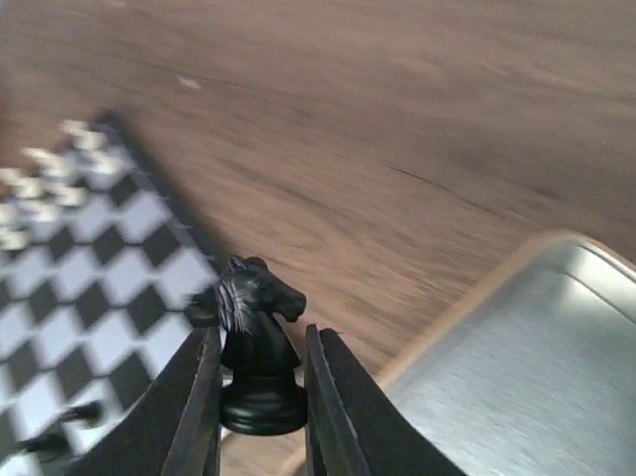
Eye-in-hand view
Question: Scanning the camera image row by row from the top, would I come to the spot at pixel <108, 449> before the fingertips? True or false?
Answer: false

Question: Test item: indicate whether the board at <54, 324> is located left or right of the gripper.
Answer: left

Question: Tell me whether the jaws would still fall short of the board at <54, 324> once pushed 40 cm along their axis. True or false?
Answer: false

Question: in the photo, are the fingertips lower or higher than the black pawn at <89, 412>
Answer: higher

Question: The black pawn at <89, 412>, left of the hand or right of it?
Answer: left

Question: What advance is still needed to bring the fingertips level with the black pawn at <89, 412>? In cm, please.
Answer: 12.7 cm

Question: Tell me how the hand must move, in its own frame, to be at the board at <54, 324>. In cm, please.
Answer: 14.5 cm to the left, 15.7 cm down, 18.4 cm forward

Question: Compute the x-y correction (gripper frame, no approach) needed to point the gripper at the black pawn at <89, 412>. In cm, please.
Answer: 10.4 cm to the left, 17.5 cm down

